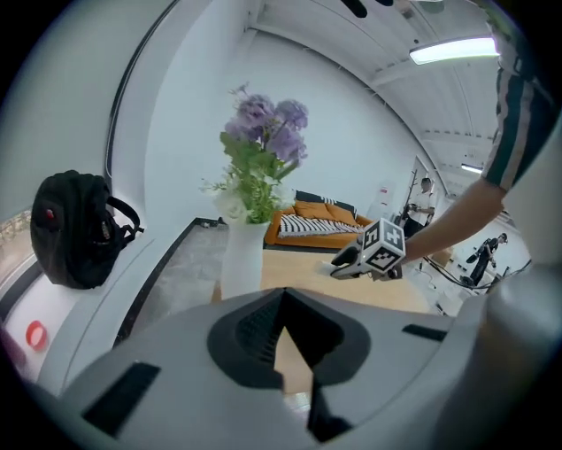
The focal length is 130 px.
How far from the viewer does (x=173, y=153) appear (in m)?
0.663

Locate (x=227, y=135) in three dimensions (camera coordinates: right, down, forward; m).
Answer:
(-0.075, -0.126, 0.161)

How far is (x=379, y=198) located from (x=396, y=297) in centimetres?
226.0

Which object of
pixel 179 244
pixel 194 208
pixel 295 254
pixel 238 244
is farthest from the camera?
pixel 194 208

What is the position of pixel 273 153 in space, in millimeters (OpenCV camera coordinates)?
(-11, -96, 167)

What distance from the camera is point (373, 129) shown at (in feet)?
5.426

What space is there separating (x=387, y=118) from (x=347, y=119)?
1027 millimetres

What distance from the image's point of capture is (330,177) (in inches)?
71.69

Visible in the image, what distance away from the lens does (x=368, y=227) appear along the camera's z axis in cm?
26.1

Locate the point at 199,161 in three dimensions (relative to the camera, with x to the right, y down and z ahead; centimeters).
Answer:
(-85.0, -66.1, 119.2)

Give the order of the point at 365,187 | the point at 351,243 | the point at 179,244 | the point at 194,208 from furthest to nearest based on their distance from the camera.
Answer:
the point at 365,187, the point at 194,208, the point at 179,244, the point at 351,243

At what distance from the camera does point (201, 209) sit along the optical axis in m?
1.474

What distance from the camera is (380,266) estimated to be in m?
0.221

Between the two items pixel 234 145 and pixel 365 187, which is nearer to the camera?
pixel 234 145

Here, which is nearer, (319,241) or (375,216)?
(319,241)

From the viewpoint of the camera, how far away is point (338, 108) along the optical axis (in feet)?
4.648

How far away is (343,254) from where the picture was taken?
1.129 ft

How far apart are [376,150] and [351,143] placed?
59.9 centimetres

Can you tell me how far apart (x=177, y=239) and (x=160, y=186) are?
564 mm

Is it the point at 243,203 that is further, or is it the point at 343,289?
the point at 343,289

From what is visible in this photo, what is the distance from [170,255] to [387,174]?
3.379 meters

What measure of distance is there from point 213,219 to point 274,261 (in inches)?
53.59

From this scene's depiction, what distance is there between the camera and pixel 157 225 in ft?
2.173
